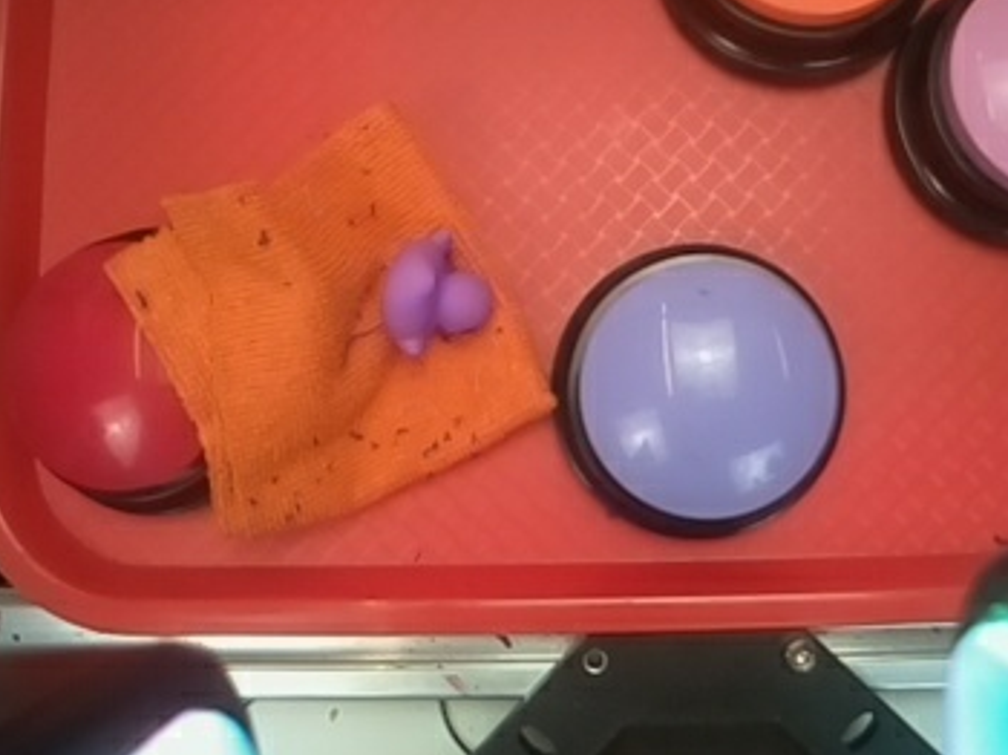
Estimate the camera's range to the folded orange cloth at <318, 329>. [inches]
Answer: I'd say 9.7 in.
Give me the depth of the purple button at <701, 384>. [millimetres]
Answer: Its depth is about 255 mm.
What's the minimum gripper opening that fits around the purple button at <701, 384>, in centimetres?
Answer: Roughly 8.0 cm.
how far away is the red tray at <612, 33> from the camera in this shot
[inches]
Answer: It's roughly 11.7 in from the lens.
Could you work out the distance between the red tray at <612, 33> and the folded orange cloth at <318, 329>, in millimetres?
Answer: 132 mm or so.
